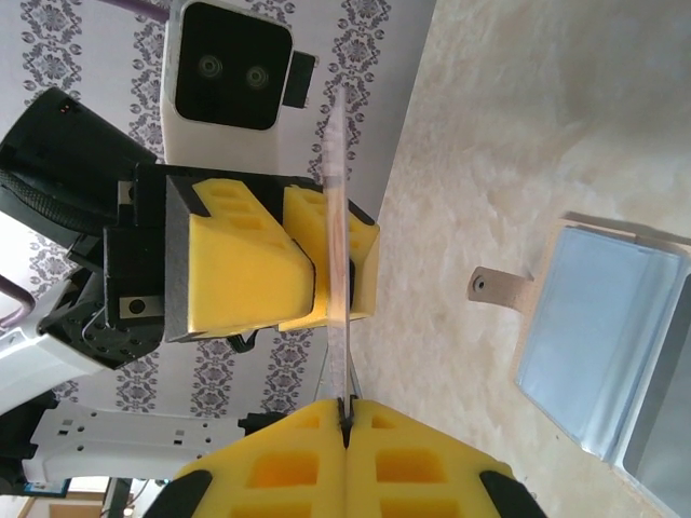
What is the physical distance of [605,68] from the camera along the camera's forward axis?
231 millimetres

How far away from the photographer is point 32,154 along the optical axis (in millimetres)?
197

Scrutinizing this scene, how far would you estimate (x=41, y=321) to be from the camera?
27.5cm

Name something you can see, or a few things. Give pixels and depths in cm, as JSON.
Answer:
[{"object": "card", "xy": [339, 216], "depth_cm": 8.4}]

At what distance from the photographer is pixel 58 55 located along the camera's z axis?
567 millimetres

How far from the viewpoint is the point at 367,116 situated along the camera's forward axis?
2.164 ft

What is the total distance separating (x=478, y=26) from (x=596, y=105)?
0.210 metres

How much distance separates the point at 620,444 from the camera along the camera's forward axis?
7.04 inches

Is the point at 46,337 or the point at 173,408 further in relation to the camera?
the point at 173,408

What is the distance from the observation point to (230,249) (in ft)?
0.376

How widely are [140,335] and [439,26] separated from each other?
0.459 metres

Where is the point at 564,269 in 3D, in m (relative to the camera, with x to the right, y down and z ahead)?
(0.119, 0.003, 0.229)

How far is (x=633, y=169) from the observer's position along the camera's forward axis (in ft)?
0.665

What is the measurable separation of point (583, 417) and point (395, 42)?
586mm

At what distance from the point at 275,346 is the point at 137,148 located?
1.988ft

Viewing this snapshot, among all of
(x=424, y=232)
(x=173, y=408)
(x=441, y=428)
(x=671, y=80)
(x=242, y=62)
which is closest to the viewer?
(x=242, y=62)

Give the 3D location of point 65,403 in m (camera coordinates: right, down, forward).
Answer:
(-0.280, 0.139, 0.419)

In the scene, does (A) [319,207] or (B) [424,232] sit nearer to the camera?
(A) [319,207]
